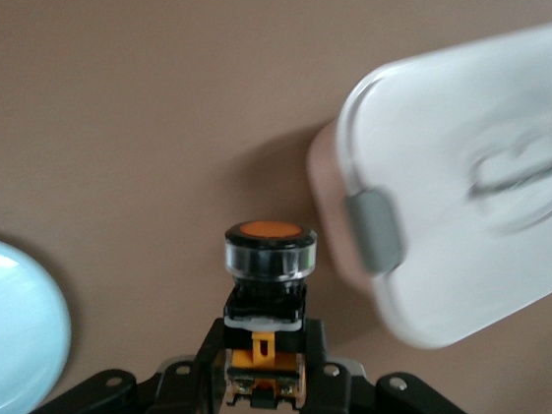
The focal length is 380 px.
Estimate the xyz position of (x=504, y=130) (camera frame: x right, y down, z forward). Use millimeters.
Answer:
(198, -67, 322)

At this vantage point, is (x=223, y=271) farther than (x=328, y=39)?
No

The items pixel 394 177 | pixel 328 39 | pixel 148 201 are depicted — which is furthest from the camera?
pixel 328 39

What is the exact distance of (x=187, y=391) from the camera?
105 mm

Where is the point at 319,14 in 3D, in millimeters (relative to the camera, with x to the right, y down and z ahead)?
(50, -221, 434)

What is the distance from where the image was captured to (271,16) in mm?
419

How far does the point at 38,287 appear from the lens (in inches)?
13.94

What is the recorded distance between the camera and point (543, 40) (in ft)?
1.083

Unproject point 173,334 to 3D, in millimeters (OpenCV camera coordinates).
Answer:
(-106, 133, 399)

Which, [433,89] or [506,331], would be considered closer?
[433,89]

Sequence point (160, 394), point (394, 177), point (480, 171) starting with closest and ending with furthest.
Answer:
point (160, 394), point (394, 177), point (480, 171)

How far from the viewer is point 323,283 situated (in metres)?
0.444

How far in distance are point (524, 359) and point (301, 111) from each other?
479mm

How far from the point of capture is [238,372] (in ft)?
0.450

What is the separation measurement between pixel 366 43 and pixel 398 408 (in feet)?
1.436

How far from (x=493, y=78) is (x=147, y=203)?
13.38 inches

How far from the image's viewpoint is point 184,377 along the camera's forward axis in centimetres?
11.4

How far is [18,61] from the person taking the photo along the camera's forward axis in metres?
0.356

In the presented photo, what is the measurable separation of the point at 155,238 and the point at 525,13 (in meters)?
0.574

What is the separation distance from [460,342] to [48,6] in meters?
0.609

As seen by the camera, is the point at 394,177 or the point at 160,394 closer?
the point at 160,394

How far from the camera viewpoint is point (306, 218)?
0.435 meters

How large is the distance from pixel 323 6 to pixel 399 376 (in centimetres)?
43.0
